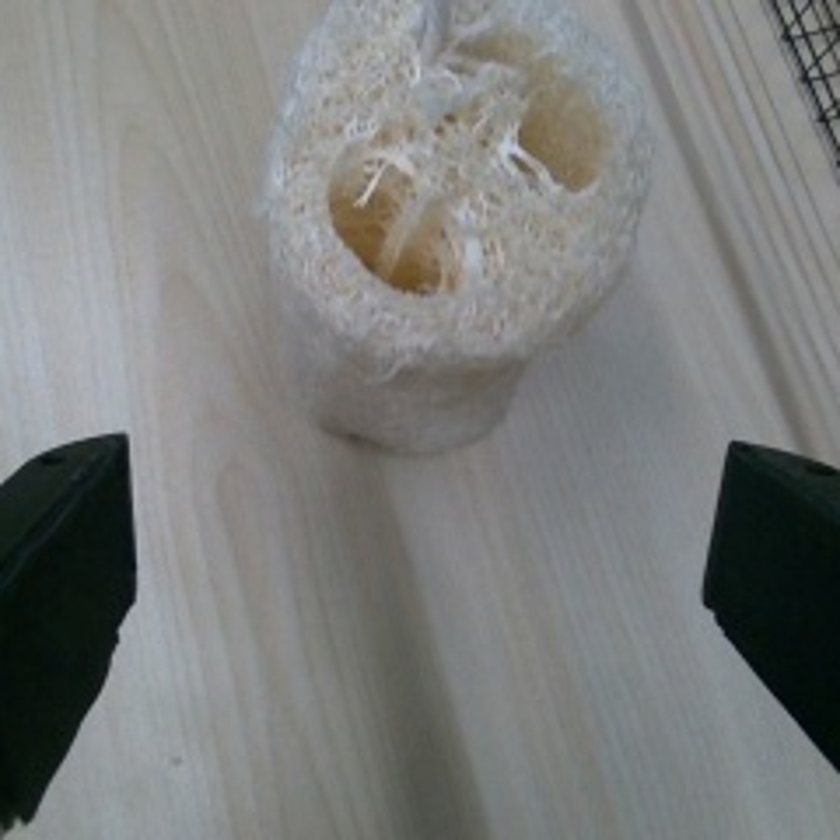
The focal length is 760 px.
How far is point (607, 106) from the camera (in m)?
0.114
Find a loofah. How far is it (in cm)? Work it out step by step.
Location: (456, 183)
Edge pixels: (271, 225), (635, 225)
Size in pixels = 635 - 271 = 364 px
Physical size ≈ 5.6 cm
Distance from the camera = focal length * physical size / size in pixels = 760 * 5.6 / 364 = 11.7 cm
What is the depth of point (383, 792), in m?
0.171
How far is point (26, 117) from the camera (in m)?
0.199
